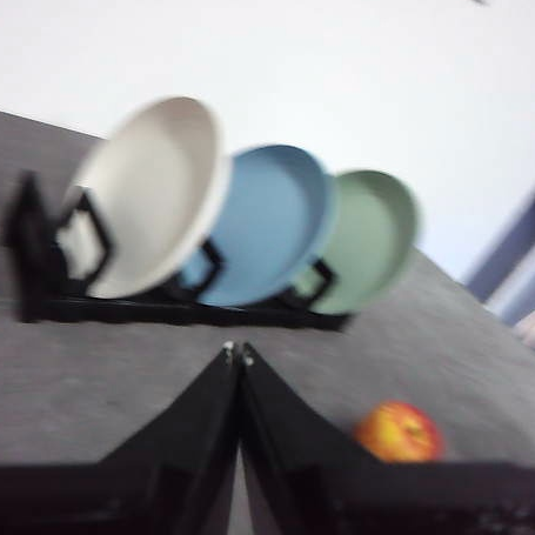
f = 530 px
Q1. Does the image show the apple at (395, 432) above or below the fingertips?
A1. The apple at (395, 432) appears below the fingertips in the image.

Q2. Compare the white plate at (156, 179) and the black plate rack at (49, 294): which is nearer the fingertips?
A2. Go with the black plate rack.

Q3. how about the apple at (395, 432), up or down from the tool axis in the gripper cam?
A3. Direction: down.

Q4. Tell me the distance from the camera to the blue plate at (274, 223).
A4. 565 millimeters, roughly.

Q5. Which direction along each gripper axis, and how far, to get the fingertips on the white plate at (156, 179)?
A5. In gripper coordinates, the offset from the fingertips to the white plate at (156, 179) is 79 millimeters to the left, 43 millimeters down and 399 millimeters forward.

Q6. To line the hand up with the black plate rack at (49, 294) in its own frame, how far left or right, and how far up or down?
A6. In gripper coordinates, pointing the fingers straight at the black plate rack at (49, 294) calls for a shift of 157 millimeters to the left and 117 millimeters down.

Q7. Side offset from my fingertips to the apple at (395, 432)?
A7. Roughly 133 millimeters to the right for the apple at (395, 432).

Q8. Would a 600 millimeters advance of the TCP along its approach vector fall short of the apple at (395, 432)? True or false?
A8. false

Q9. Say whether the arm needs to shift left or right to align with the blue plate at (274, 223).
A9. right

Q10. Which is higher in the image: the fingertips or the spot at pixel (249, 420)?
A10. The fingertips are higher in the image.

